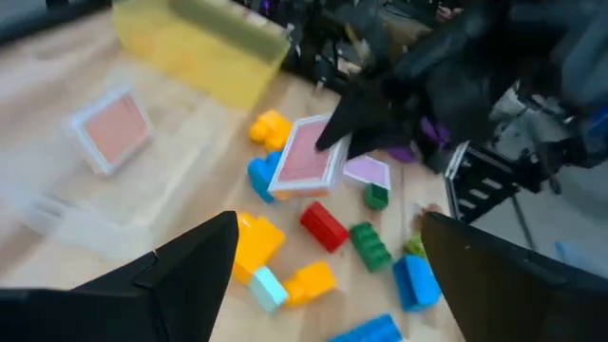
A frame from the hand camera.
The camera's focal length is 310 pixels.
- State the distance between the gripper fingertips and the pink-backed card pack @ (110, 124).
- Around 32.9 centimetres
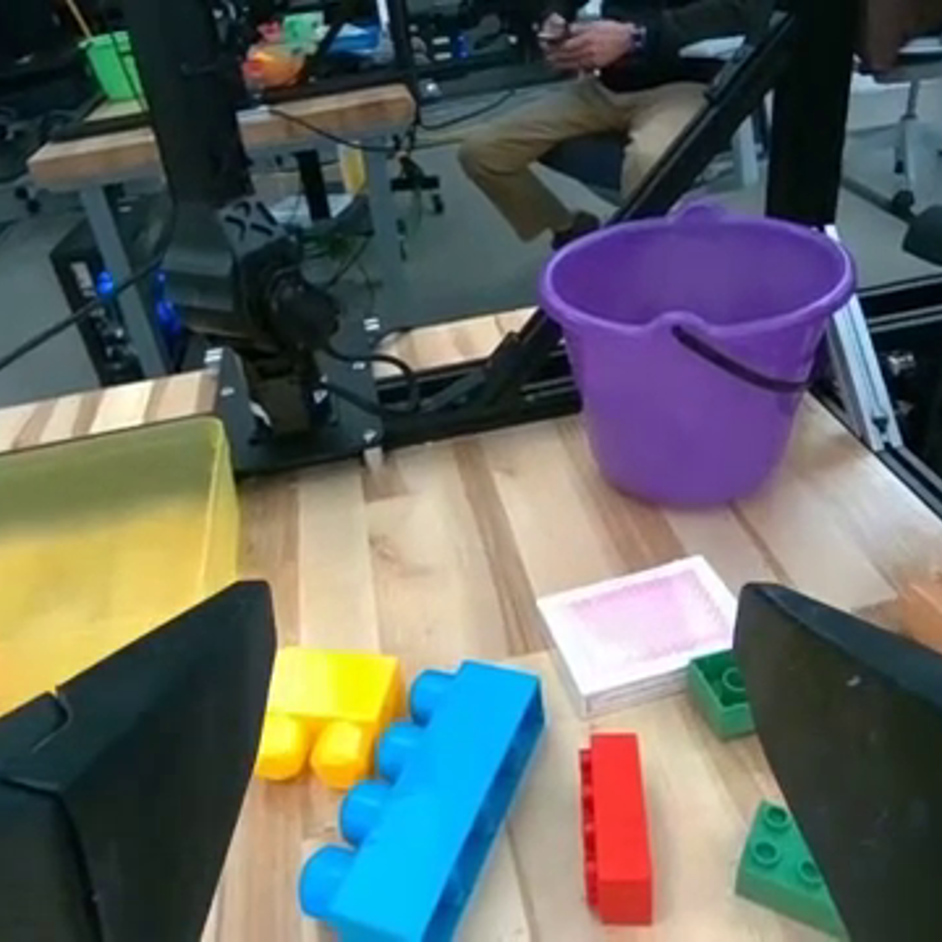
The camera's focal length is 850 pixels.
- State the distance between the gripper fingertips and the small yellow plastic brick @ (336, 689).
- Around 30.0 centimetres
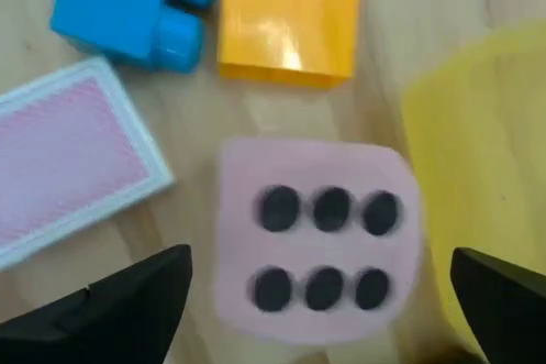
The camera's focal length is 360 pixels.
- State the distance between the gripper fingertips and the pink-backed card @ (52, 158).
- Around 13.4 centimetres
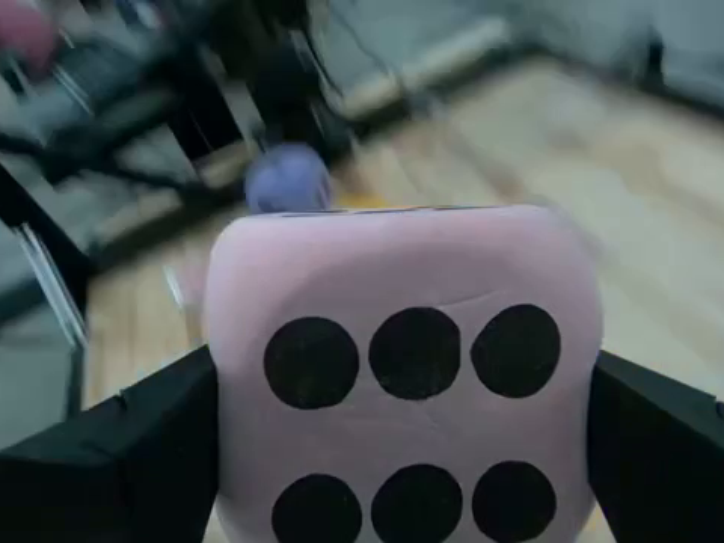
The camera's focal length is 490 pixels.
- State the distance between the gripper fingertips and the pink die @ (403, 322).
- Around 2.8 centimetres
